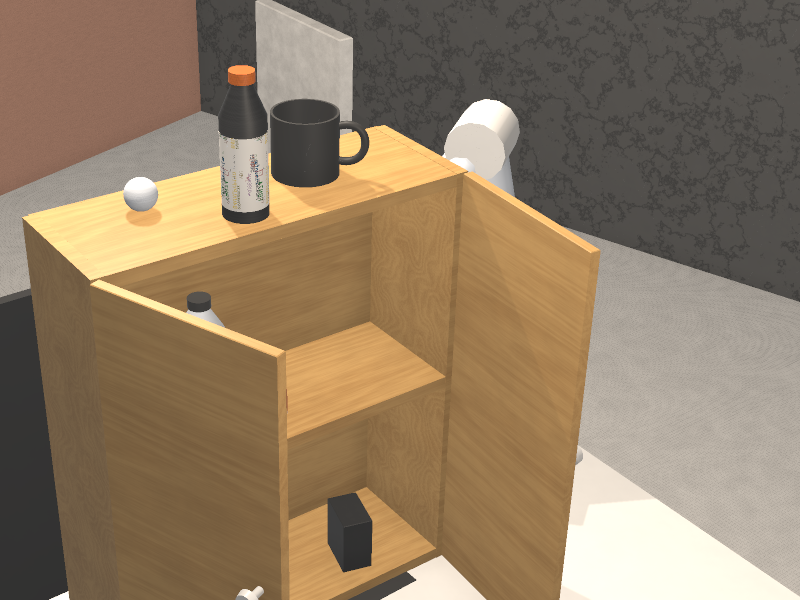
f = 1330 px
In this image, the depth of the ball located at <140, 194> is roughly 5 feet.
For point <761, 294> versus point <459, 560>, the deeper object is point <761, 294>.
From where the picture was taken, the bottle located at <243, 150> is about 5 feet away.
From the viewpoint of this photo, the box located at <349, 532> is 6 feet away.
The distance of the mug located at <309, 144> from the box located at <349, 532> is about 2 feet.
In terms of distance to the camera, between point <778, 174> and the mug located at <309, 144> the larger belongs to point <778, 174>.
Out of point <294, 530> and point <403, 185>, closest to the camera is point <403, 185>.
